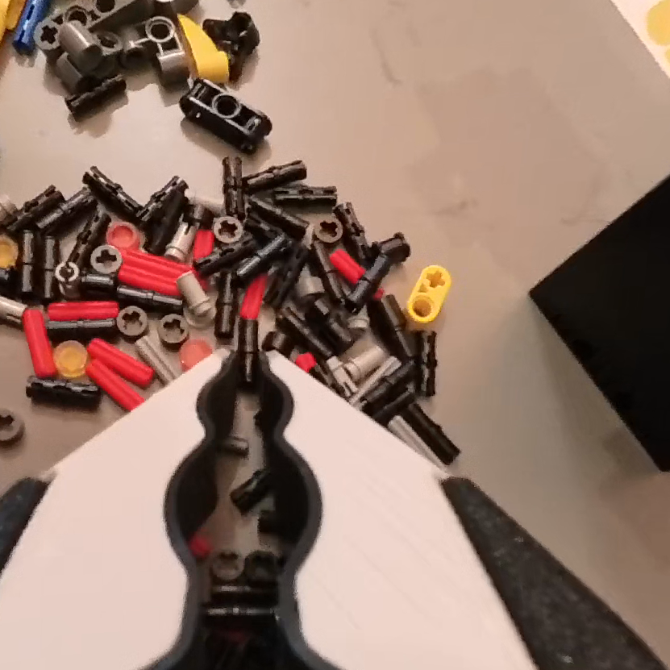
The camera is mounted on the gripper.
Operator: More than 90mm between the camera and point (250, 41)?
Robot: Yep.
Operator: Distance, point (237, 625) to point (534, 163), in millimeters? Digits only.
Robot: 144
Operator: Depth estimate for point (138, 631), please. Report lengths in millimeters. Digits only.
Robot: 67
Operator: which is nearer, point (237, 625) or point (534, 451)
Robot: point (237, 625)
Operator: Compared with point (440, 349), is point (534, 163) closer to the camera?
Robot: Nope.
